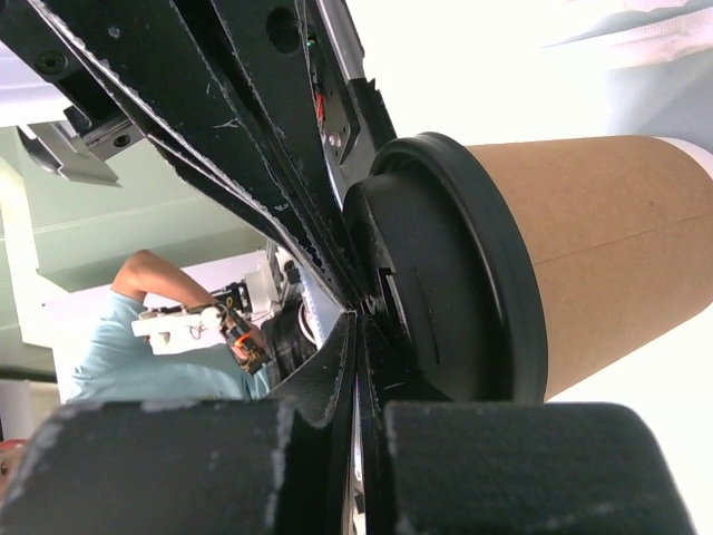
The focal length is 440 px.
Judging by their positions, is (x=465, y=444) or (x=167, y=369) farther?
(x=167, y=369)

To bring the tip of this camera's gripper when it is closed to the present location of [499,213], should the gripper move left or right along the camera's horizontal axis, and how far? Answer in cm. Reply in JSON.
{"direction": "right", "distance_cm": 3.0}

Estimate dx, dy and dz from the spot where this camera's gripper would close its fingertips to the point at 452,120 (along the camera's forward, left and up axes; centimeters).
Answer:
(9.8, -5.3, 10.2)

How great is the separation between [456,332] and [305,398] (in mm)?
34

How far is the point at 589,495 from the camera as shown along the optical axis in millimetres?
29

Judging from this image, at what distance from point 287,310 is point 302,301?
12.4cm

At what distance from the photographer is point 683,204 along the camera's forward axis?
0.358 feet

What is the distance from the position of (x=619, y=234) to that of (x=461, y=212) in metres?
0.039

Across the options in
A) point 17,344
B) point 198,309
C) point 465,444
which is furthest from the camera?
point 17,344

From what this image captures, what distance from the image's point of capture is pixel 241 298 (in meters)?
1.108

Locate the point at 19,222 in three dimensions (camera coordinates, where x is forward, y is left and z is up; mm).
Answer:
(1693, 1345, 188)

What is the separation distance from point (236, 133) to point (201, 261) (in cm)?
223.4

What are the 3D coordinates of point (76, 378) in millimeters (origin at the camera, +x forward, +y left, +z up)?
(1022, 677, -257)

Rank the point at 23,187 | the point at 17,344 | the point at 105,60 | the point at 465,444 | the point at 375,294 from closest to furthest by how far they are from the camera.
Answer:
the point at 465,444, the point at 105,60, the point at 375,294, the point at 23,187, the point at 17,344

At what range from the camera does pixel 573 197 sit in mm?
97

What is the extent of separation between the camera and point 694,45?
12.4 cm

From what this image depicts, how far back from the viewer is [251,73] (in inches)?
3.77

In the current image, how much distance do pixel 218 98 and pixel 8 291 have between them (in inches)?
91.96

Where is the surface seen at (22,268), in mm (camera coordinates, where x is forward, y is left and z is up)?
(1834, 1443, 9)

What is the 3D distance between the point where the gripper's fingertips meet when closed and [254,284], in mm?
986

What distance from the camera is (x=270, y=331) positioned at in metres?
1.092

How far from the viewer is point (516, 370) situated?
0.089 meters

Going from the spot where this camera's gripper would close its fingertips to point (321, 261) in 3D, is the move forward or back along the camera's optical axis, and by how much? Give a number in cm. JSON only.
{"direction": "back", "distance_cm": 2.5}

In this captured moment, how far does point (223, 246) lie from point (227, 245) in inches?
0.88

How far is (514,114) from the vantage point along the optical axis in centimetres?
20.1

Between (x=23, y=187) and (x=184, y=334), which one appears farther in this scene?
(x=23, y=187)

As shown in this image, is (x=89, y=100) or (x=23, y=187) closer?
(x=89, y=100)
